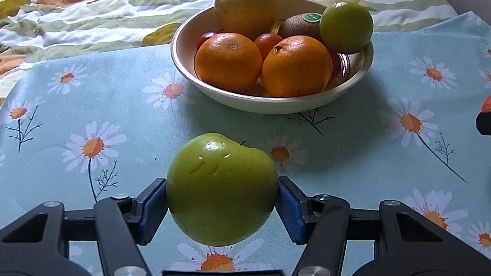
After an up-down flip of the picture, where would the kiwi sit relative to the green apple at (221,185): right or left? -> right
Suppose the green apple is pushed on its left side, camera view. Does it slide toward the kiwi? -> yes
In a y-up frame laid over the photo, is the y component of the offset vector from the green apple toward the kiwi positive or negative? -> positive
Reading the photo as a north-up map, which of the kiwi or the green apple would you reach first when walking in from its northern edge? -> the kiwi
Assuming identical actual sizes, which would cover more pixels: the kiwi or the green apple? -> the green apple
